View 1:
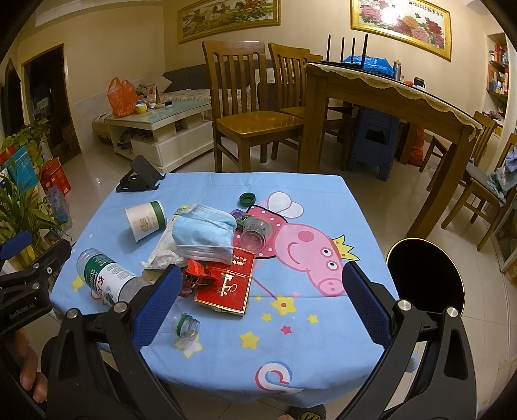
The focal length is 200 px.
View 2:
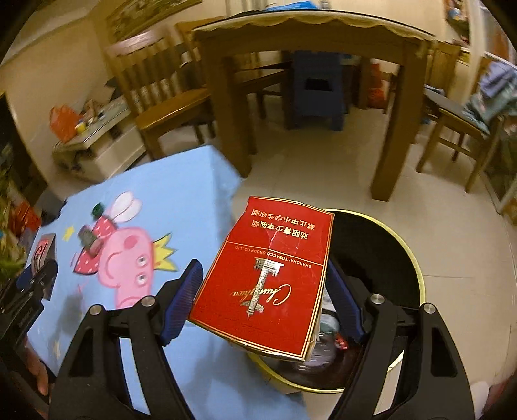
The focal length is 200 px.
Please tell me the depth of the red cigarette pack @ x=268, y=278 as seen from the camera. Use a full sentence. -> The z-distance from the camera to the red cigarette pack @ x=268, y=278 is 9.3 cm.
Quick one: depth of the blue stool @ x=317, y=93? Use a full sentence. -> The blue stool @ x=317, y=93 has a depth from the camera of 110.3 cm.
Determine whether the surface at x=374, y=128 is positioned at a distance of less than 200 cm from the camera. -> yep
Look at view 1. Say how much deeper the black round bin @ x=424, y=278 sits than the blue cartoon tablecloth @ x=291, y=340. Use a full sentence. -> The additional distance from the camera to the black round bin @ x=424, y=278, beyond the blue cartoon tablecloth @ x=291, y=340, is 16.6 cm.
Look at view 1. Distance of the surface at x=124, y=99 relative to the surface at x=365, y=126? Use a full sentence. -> distance from the surface at x=365, y=126 to the surface at x=124, y=99 is roughly 213.2 cm
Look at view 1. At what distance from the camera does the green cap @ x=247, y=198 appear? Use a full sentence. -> The estimated depth of the green cap @ x=247, y=198 from the camera is 40.9 cm.
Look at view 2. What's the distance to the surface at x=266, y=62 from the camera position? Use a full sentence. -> The camera is separated from the surface at x=266, y=62 by 156.6 cm.
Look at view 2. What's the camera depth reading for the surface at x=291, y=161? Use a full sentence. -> The surface at x=291, y=161 has a depth from the camera of 108.8 cm.
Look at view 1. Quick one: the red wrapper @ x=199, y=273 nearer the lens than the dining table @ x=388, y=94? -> yep
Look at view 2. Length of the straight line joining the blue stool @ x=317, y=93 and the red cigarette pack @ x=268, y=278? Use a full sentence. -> The red cigarette pack @ x=268, y=278 lies at a distance from the blue stool @ x=317, y=93 of about 132.5 cm.
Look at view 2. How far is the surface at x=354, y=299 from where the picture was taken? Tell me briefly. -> The surface at x=354, y=299 sits 7.2 cm from the camera.
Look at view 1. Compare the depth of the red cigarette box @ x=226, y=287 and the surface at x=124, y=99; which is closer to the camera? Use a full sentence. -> In the depth comparison of the red cigarette box @ x=226, y=287 and the surface at x=124, y=99, the closer one is the red cigarette box @ x=226, y=287.
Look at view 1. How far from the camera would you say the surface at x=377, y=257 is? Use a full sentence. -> The picture puts the surface at x=377, y=257 at a depth of 30.5 cm.
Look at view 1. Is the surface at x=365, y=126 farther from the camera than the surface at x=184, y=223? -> yep
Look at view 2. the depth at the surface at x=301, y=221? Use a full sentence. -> The distance between the lens and the surface at x=301, y=221 is 11.2 cm.
